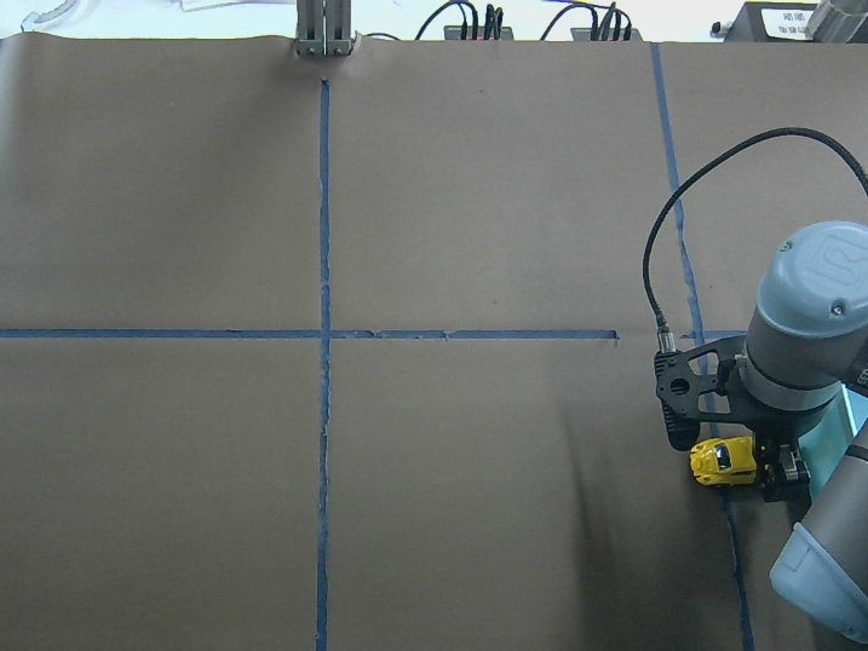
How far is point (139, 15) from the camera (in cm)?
119.4
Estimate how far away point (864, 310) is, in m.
0.523
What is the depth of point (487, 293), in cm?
91.7
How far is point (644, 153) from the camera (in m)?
0.985
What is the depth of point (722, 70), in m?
1.029
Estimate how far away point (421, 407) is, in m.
0.869
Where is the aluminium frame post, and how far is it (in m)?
(323, 27), 0.993 m
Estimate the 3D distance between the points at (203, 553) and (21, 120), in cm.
56.3
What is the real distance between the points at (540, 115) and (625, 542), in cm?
51.4
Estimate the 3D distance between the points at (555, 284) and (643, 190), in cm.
16.6
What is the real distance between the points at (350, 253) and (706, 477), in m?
0.437
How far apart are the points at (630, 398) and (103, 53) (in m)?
0.740
